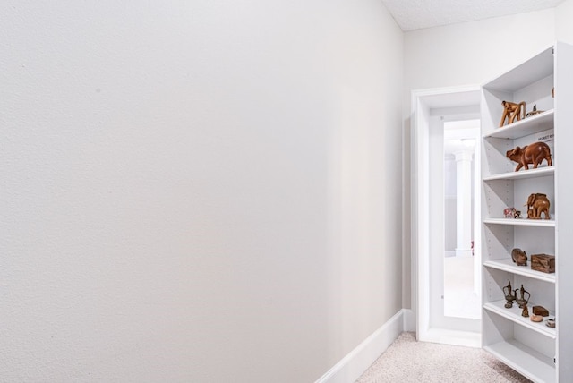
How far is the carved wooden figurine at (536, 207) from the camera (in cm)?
230.9
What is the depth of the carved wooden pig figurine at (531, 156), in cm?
231.4
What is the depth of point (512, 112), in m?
2.537
